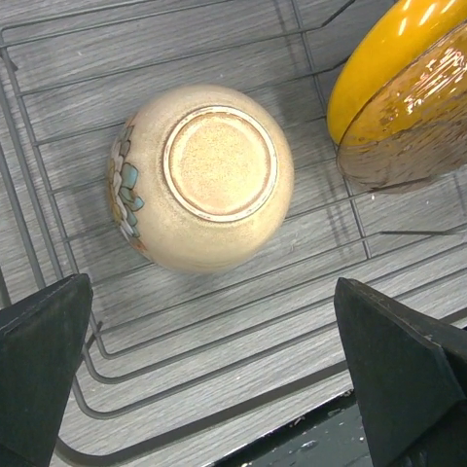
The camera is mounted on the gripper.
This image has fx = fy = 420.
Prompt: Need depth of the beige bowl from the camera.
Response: 0.208 meters

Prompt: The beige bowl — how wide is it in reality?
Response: 0.100 meters

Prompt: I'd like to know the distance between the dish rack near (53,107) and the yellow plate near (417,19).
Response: 0.218 meters

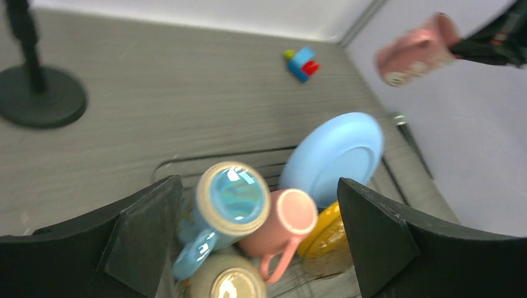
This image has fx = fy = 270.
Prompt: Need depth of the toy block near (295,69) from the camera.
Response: 0.684 meters

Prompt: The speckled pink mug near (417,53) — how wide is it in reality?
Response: 0.079 meters

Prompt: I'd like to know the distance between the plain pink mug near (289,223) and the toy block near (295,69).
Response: 0.473 meters

